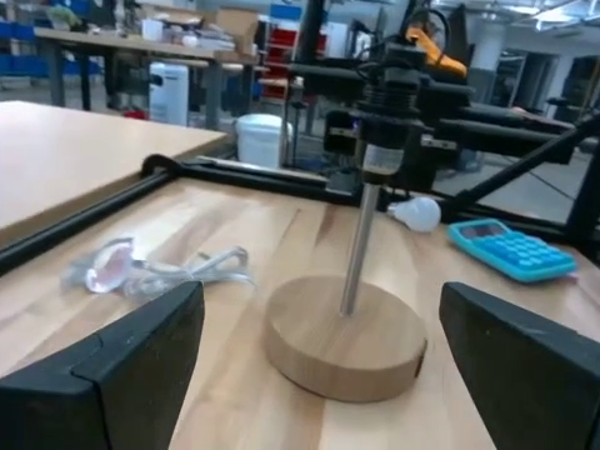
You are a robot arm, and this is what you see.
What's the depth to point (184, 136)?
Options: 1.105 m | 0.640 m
1.105 m
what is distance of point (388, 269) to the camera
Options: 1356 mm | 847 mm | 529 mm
529 mm
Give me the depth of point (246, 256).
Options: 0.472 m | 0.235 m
0.472 m
